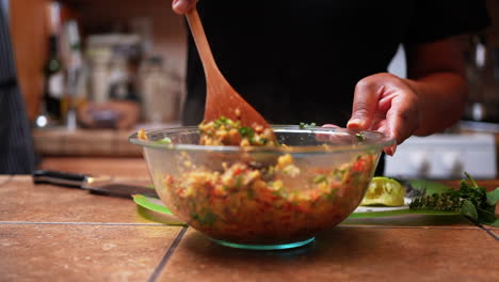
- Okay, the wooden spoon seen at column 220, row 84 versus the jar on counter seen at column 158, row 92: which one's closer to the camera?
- The wooden spoon is in front.
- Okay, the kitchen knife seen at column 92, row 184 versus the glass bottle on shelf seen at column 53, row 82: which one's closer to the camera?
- The kitchen knife is in front.
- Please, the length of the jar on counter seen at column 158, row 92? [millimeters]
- Probably 180 mm.
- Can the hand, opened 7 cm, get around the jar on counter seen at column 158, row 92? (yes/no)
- No.
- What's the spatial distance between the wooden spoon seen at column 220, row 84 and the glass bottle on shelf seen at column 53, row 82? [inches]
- Somewhere around 51.6 in.
